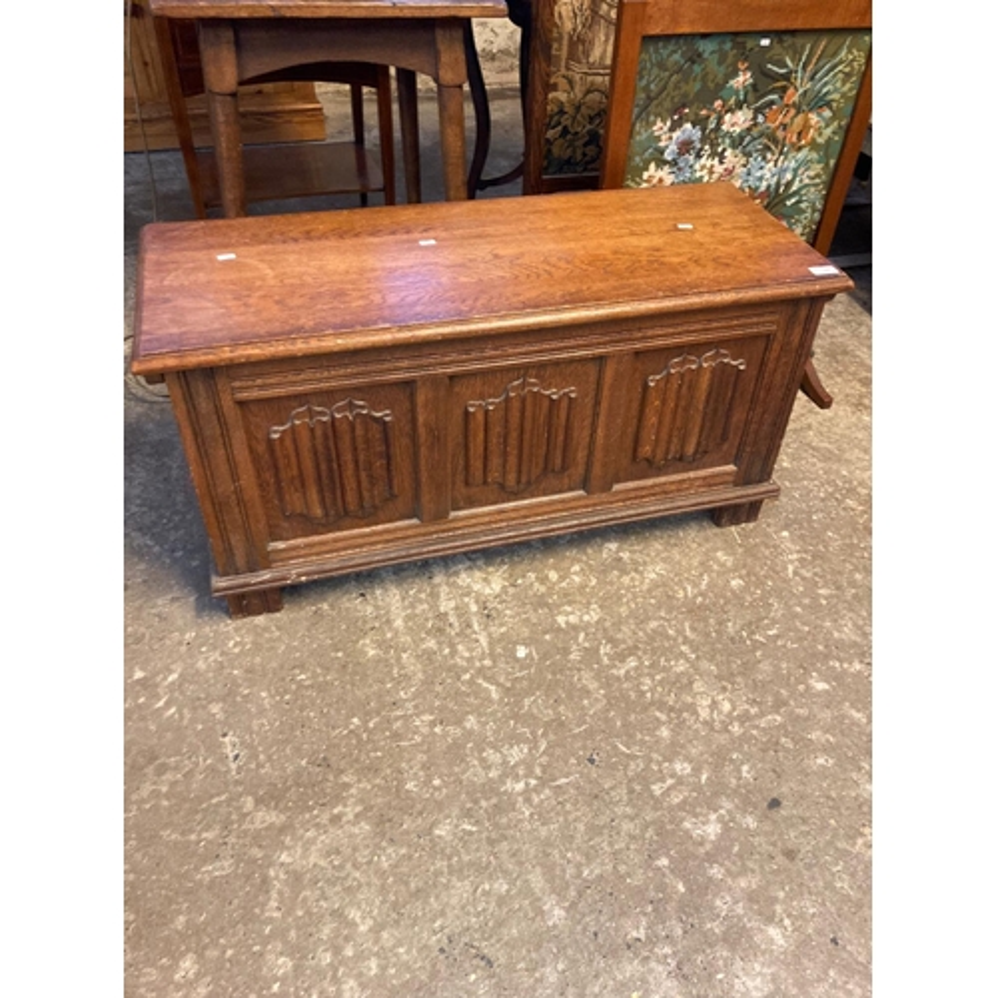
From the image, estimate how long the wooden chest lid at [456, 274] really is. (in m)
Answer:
1.07 m.
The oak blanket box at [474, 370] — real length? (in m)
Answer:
1.09 m.
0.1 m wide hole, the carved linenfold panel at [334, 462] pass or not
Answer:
No.
